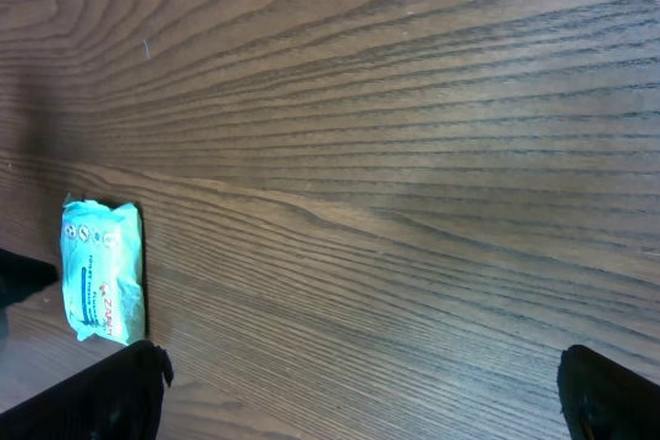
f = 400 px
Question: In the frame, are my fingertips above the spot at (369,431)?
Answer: yes

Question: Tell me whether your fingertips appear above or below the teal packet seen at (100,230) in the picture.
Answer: below

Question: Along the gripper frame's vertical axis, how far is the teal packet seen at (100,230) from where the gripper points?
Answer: 0.059m down

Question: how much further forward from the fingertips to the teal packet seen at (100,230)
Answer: 0.190m

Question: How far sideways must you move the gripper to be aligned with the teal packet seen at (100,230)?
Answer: 0.203m left

